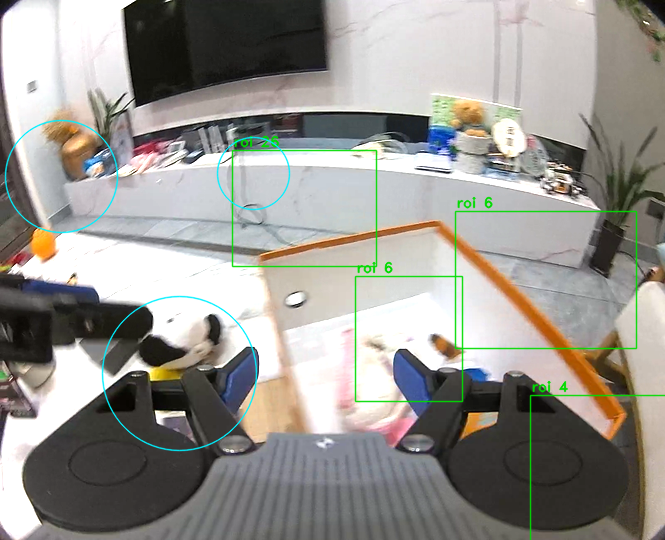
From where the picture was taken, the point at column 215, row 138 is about 141 cm away.
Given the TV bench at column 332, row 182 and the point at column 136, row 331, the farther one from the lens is the TV bench at column 332, row 182.
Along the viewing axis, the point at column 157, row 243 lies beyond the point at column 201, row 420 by 136 cm.
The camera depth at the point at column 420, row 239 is 36 cm.
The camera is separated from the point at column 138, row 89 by 130 cm.
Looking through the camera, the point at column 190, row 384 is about 8 cm away.
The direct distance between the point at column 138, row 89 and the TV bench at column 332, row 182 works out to 132 cm.
